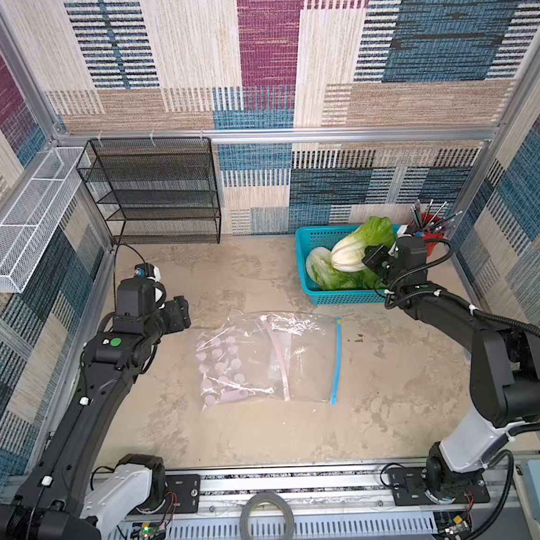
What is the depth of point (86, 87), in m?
0.86
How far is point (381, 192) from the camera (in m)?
1.15
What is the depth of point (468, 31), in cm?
78.5
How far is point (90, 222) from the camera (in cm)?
115.4
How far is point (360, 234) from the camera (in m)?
0.95
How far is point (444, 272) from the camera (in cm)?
113.8
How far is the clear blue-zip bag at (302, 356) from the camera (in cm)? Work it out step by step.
Actual span ≈ 24.5 cm
Edges: (300, 401), (303, 312)
Apparent span = √((303 - 300)² + (401 - 312)²) = 89 px
Focal length ≈ 350 px
Distance = focal length · actual span / apparent span = 350 · 24.5 / 89 = 96.3 cm
